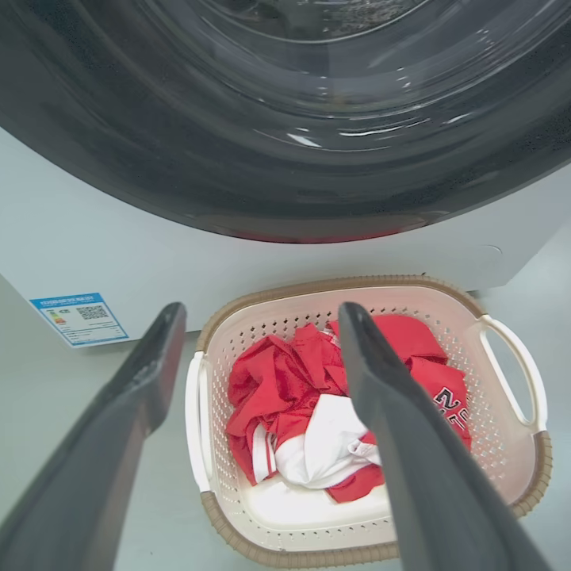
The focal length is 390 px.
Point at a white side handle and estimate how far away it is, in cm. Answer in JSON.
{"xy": [197, 379], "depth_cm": 33.8}
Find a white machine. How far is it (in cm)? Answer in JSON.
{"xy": [97, 258], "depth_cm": 35.3}
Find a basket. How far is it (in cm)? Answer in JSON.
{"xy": [277, 520], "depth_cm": 38.2}
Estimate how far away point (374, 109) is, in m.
0.26
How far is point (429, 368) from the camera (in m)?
0.39
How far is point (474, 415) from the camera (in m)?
0.40
